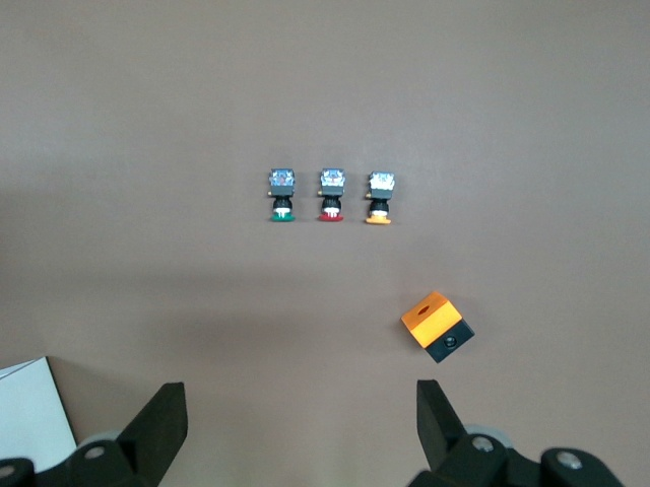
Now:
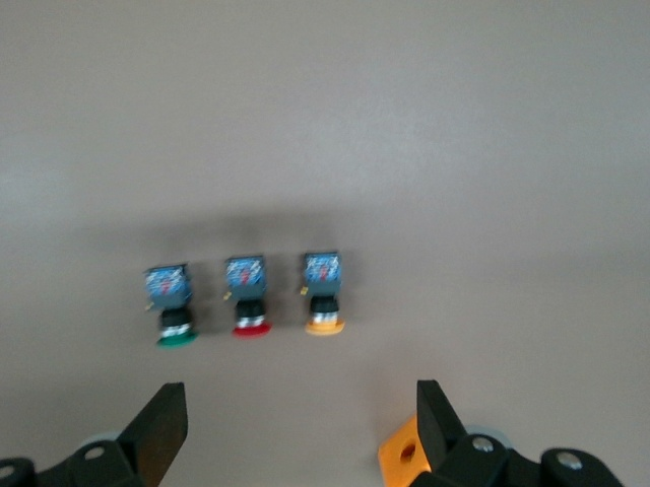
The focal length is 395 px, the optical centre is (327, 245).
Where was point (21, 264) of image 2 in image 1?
[188, 159]
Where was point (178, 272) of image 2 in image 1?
[290, 174]
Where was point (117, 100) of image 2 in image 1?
[267, 64]
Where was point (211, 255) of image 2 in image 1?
[310, 168]
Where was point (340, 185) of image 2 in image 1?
[398, 133]
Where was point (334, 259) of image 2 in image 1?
[390, 176]
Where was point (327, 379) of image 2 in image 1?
[373, 262]
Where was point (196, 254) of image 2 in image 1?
[300, 166]
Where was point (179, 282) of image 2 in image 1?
[290, 180]
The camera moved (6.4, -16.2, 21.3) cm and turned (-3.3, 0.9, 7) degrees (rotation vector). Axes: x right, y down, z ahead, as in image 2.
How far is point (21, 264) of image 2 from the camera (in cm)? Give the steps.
Match in image 1: (188, 159)
Lens distortion: small
Without the rotation = (188, 159) rotated by (3.3, -0.9, -7) degrees = (168, 153)
Parallax in x = 168 - 21 = 147 px
Pixels from centre = 168 - 327 = -159 px
Depth = (focal length * move right - pixels from centre * move ahead) / parallax = (395 * 6.4 - (-159) * 21.3) / 147 = (2528 - (-3386.7)) / 147 = 5914.7 / 147 = 40.2 cm
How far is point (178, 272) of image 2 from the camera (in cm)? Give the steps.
Match in image 1: (290, 174)
Lens distortion: small
Without the rotation = (290, 174) rotated by (3.3, -0.9, -7) degrees = (273, 156)
Parallax in y = 156 - 272 = -116 px
Pixels from centre = 156 - 245 = -89 px
Depth = (focal length * move down - pixels from centre * move ahead) / parallax = (395 * (-16.2) - (-89) * 21.3) / (-116) = (-6399 - (-1895.7)) / (-116) = -4503.3 / (-116) = 38.8 cm
